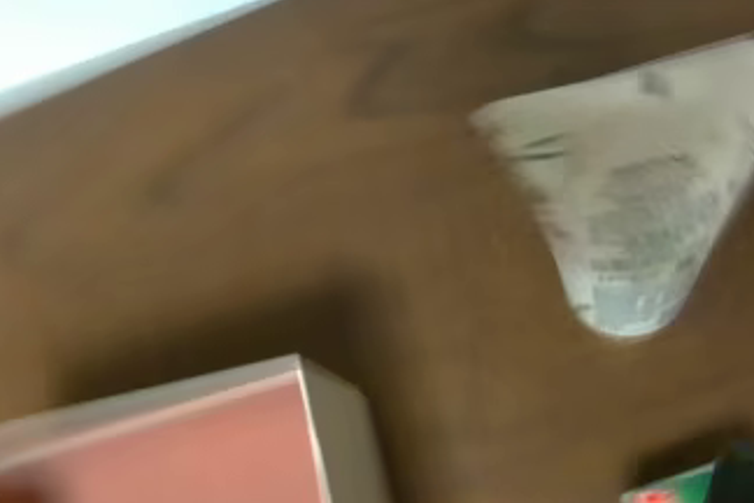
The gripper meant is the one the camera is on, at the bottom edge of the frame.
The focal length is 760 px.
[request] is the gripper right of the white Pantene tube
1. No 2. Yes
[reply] 1. No
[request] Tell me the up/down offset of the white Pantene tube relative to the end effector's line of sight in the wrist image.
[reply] Up by 0.8 cm.
